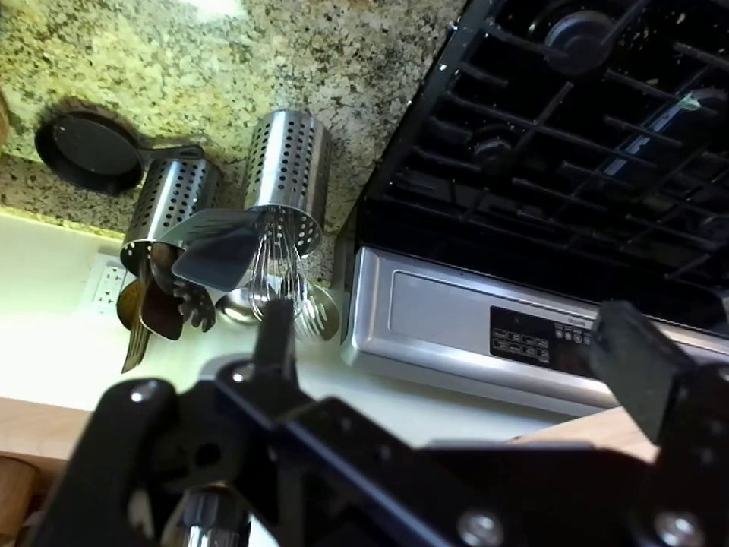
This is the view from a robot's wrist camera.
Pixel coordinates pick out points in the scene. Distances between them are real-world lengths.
**What distance separates the spot at (149,517) from the spot at (308,52)?**
71.9 centimeters

**Work out how far the spot at (171,93) is from the spot at (111,259).**
28.2 centimeters

**Is the spot at (434,437) further back in the scene than the spot at (208,83)?**
yes

**Please tell me the depth of the spot at (171,93) as seen from the camera.**
78.3 centimeters

**What's the distance to the spot at (20,153) from the camera position?**
88.8 centimeters

**Distance between the spot at (20,153) and the spot at (208,83) please**
36.9 centimeters

